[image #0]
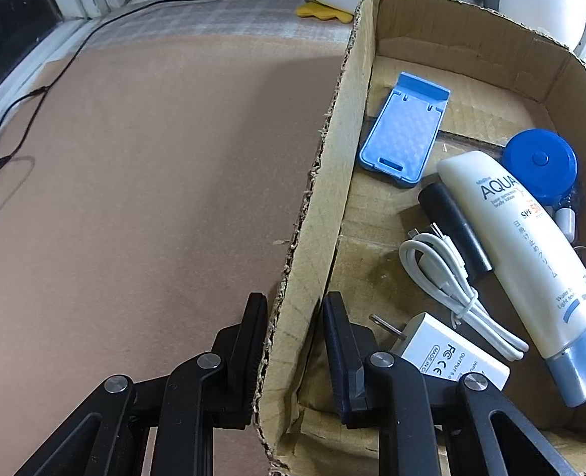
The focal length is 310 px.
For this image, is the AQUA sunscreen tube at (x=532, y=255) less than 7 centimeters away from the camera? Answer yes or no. no
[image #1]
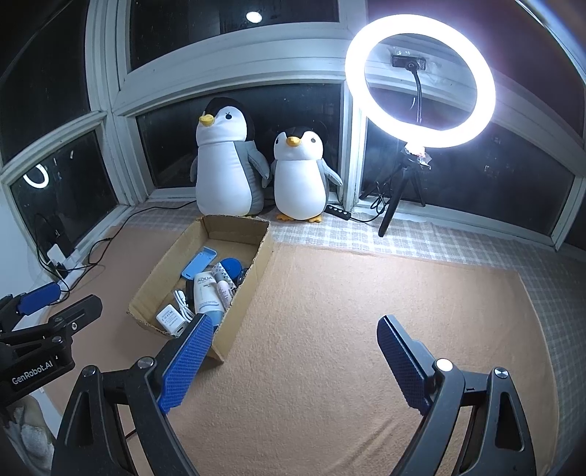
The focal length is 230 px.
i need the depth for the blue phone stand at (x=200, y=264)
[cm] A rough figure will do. 42
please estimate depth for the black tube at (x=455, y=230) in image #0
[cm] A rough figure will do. 13
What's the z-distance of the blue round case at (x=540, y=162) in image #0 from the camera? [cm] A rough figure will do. 13
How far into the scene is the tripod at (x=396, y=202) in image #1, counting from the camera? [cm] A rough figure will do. 44
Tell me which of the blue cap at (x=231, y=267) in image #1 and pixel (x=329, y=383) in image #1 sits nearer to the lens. pixel (x=329, y=383) in image #1
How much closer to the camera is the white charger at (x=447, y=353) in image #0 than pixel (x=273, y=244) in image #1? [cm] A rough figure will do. 35
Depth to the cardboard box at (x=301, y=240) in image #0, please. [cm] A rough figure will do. 8
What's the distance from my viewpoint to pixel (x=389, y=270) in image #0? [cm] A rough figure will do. 14
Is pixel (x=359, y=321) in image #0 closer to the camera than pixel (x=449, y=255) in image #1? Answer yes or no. yes
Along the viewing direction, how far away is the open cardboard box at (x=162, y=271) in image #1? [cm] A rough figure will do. 35
